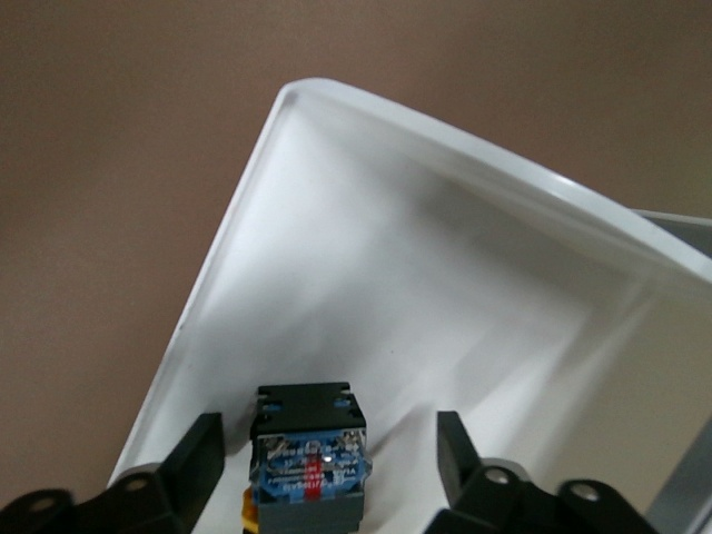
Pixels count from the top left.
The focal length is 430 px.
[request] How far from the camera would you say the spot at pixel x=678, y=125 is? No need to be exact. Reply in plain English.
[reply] Its depth is about 398 mm.
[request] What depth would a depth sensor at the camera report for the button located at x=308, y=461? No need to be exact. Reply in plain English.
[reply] 130 mm, roughly.
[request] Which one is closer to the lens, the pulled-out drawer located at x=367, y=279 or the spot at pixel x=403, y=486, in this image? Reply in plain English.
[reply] The pulled-out drawer located at x=367, y=279, I think.
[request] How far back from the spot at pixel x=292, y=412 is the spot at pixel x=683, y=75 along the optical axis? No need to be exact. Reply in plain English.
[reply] Close to 248 mm.
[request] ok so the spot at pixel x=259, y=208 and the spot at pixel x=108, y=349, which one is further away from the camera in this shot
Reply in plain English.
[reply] The spot at pixel x=108, y=349, I'd say.
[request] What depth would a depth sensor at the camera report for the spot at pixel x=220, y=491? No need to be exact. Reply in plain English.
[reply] Roughly 157 mm.
